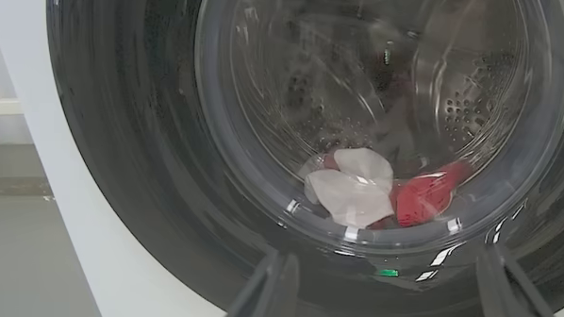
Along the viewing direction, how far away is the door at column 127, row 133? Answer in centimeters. Approximately 37.6 centimeters.
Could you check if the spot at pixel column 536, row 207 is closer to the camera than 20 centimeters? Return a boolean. False
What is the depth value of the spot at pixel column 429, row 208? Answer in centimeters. About 41.9 centimeters from the camera.
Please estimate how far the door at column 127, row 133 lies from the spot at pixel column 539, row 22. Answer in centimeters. Straight line: 32.1 centimeters.
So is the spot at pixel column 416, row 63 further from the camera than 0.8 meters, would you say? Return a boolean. False
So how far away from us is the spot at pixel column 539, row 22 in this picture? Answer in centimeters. Depth: 32.0 centimeters.
